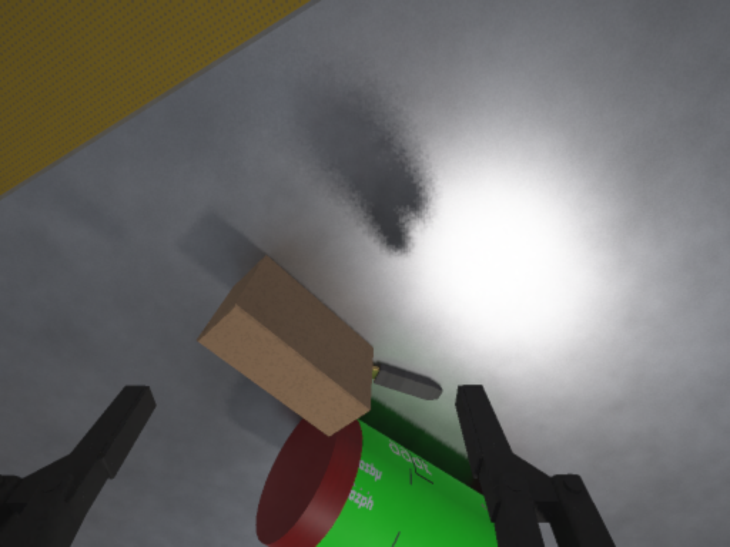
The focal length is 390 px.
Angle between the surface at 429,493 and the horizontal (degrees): 84
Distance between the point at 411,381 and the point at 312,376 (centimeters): 6.8
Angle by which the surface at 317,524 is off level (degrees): 25
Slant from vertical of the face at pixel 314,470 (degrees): 0
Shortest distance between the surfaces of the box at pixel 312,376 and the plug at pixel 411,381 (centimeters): 0.5
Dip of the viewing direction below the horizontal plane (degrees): 61
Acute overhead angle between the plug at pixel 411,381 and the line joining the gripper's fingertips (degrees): 21
